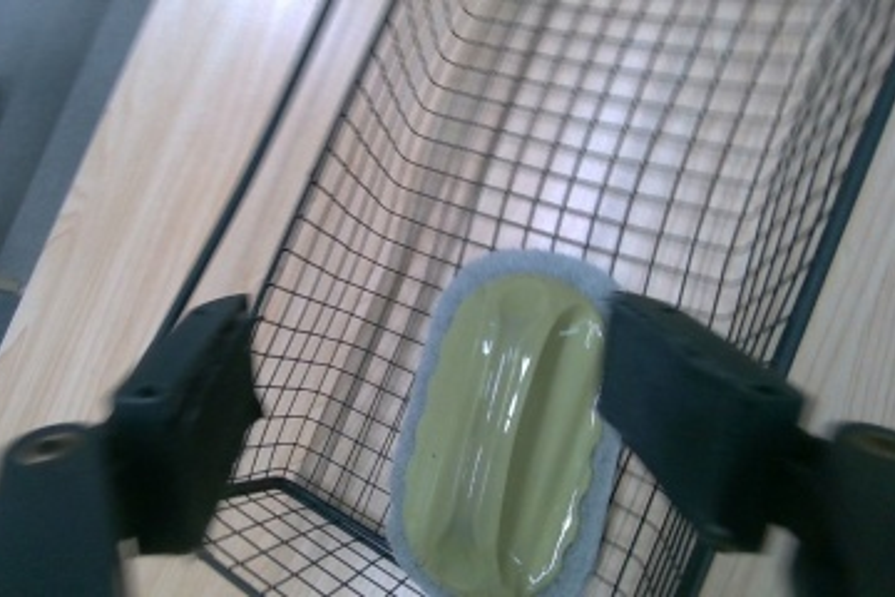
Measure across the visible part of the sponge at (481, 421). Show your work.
Actual span ≈ 7.6 cm
Edges: (409, 406), (616, 449)
Span in the image = √((616 - 409)² + (449 - 406)²) = 211 px
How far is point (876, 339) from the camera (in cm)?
18.1
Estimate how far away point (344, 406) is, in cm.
24.8
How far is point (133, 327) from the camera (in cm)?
31.5
